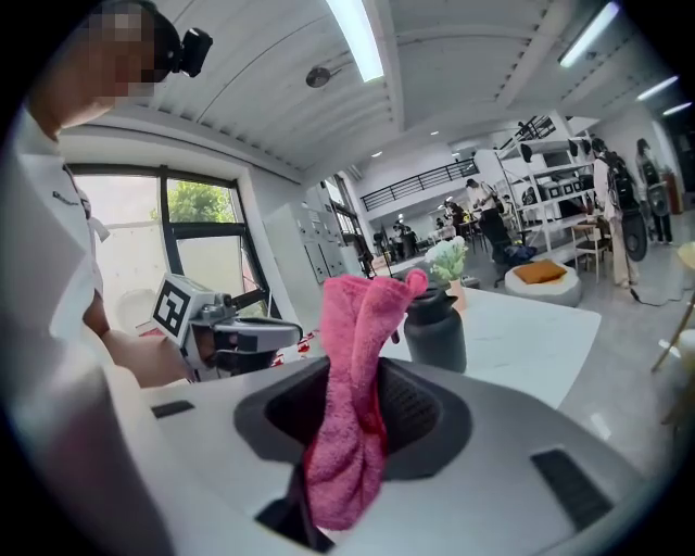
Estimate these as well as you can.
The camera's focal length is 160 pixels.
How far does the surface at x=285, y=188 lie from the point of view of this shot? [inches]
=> 88.8 inches
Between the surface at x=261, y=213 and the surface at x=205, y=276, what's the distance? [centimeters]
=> 91.9 centimeters
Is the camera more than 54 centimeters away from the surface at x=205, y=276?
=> Yes
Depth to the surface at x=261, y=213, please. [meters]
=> 1.694 meters
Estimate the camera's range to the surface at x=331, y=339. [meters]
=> 0.103 meters
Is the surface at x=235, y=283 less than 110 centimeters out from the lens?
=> No
